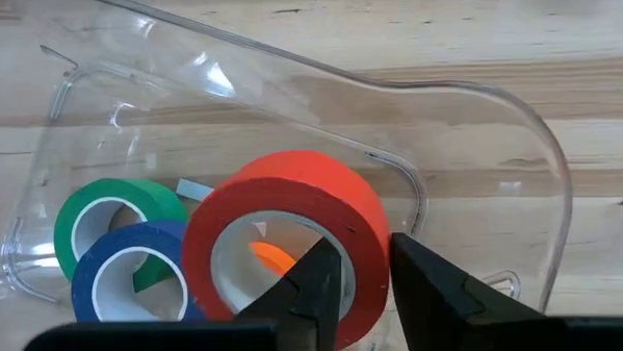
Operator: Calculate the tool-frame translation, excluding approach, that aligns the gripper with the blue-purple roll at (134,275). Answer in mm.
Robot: Go 114 mm left and 46 mm down.
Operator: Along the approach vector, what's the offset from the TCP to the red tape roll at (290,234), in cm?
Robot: Roughly 7.6 cm.
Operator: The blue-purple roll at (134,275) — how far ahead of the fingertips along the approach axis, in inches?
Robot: That'd be 1.9 in.
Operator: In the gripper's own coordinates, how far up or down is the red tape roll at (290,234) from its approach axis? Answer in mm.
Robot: Go 38 mm down.
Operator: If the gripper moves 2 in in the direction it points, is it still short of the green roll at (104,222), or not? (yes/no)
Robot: Yes.
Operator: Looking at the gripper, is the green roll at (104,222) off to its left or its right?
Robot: Left for the green roll at (104,222).
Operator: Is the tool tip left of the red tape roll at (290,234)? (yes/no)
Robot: No.
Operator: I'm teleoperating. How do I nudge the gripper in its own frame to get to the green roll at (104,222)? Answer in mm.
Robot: It's 142 mm left, 29 mm down and 74 mm forward in the gripper's frame.
